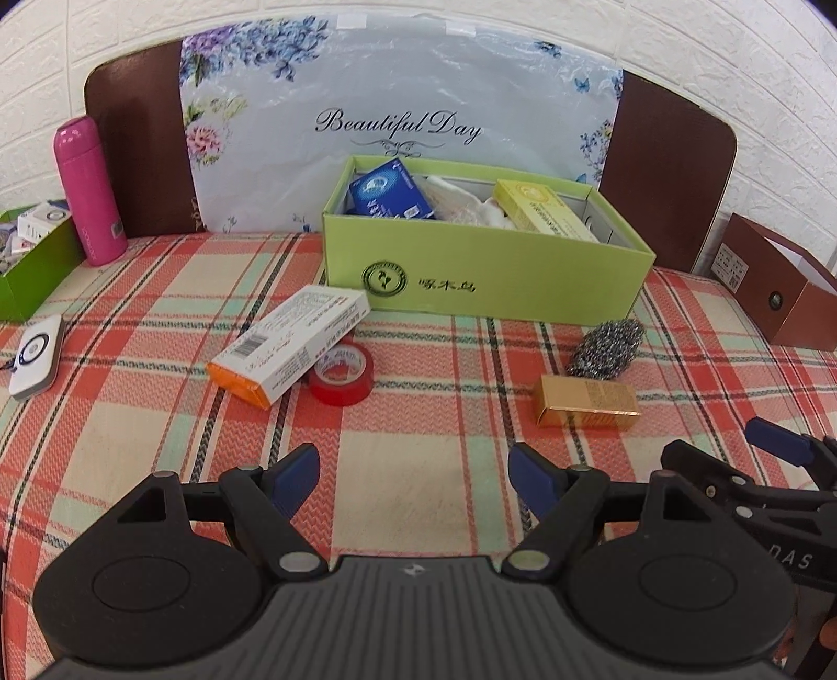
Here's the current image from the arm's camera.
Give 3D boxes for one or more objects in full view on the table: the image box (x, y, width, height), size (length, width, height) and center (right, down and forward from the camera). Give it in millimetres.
1. gold box: [533, 375, 107, 54]; [82, 30, 24]; [119, 48, 259] mm
2. red tape roll: [308, 341, 66, 65]; [43, 42, 18]; [-53, 25, 264] mm

